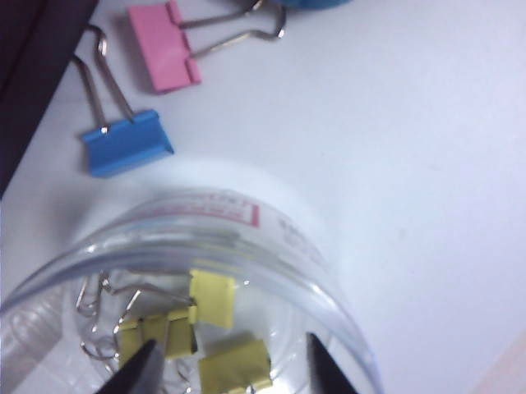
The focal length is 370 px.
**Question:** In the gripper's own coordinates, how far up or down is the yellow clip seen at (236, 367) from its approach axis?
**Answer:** down 0.039 m

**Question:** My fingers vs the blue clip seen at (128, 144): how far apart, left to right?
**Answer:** left 0.036 m

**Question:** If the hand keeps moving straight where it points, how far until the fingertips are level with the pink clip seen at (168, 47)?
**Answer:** 0.057 m

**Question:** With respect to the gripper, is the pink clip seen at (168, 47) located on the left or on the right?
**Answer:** left

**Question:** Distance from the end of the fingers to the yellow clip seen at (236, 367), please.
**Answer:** 0.046 m

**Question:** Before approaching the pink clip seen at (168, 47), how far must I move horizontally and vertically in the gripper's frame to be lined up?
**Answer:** left 0.022 m; up 0.064 m

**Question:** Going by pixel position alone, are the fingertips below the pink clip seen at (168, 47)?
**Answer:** yes

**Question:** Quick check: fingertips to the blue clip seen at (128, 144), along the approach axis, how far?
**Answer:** 0.047 m

